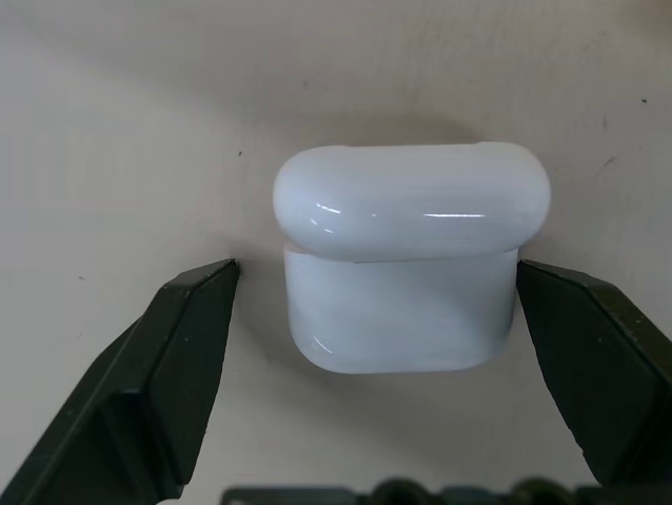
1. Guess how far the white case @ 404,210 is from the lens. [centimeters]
Estimated at 7.0 centimeters.
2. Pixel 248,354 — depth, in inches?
Somewhere near 4.0 inches.
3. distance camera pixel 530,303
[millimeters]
Somewhere near 93 millimeters.
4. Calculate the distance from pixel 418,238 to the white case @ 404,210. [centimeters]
That's roughly 0.6 centimeters.
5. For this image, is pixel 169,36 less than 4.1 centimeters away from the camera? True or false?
False
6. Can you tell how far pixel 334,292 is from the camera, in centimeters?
8.5 centimeters.
